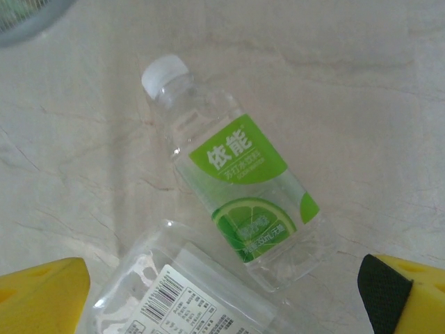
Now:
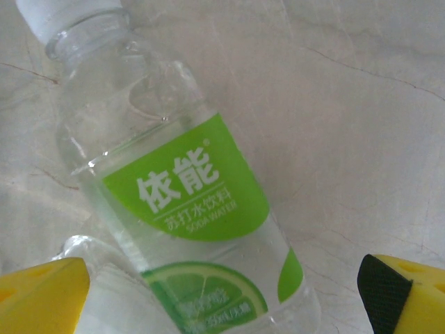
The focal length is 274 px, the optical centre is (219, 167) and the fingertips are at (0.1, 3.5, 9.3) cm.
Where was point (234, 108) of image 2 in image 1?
[262, 121]
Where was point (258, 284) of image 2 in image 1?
[287, 211]
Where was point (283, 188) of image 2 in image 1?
[306, 172]
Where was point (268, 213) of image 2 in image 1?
[286, 168]
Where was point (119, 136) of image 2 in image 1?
[195, 131]
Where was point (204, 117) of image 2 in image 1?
[239, 114]
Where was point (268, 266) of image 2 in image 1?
[291, 199]
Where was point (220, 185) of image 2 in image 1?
[253, 149]
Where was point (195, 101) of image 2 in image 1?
[233, 107]
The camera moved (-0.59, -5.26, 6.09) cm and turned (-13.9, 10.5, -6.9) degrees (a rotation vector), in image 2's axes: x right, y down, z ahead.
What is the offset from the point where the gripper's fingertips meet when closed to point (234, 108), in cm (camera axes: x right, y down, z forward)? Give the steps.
Same point in image 1: (262, 121)
Lens distortion: small
Corrected for the turn = (262, 121) rotated by (13.9, -10.5, 6.9) degrees = (222, 52)
Parallax in y = 52 − 108 = -56 px
Pixels from centre = 52 − 167 = -115 px
Depth = (focal length × move down − pixels from centre × move ahead) ÷ parallax = (274 × (-5.26) − (-115) × 6.09) ÷ (-56) = (-1441.24 − (-700.35)) ÷ (-56) = -740.89 ÷ (-56) = 13.2 cm
Right of the camera = (x − centre x) × depth ÷ focal length = (234 − 219) × 13.2 ÷ 274 = 0.7 cm
Down from the camera = (y − centre y) × depth ÷ focal length = (108 − 167) × 13.2 ÷ 274 = -2.8 cm
From the fingertips = (right, down, depth) − fingertips = (0.7, -2.8, 13.2) − (0.1, 3.5, 9.3) = (0.6, -6.3, 3.9) cm
Between the fingers? no
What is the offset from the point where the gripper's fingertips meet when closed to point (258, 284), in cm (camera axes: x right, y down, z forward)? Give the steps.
Same point in image 1: (287, 211)
Lens distortion: small
Corrected for the turn = (287, 211) rotated by (13.9, -10.5, 6.9) degrees = (233, 148)
Parallax in y = 148 − 284 = -136 px
Pixels from centre = 148 − 167 = -19 px
Depth = (focal length × move down − pixels from centre × move ahead) ÷ parallax = (274 × (-5.26) − (-19) × 6.09) ÷ (-136) = (-1441.24 − (-115.71)) ÷ (-136) = -1325.53 ÷ (-136) = 9.7 cm
Right of the camera = (x − centre x) × depth ÷ focal length = (258 − 219) × 9.7 ÷ 274 = 1.4 cm
Down from the camera = (y − centre y) × depth ÷ focal length = (284 − 167) × 9.7 ÷ 274 = 4.1 cm
From the fingertips = (right, down, depth) − fingertips = (1.4, 4.1, 9.7) − (0.1, 3.5, 9.3) = (1.3, 0.6, 0.4) cm
Between the fingers? yes
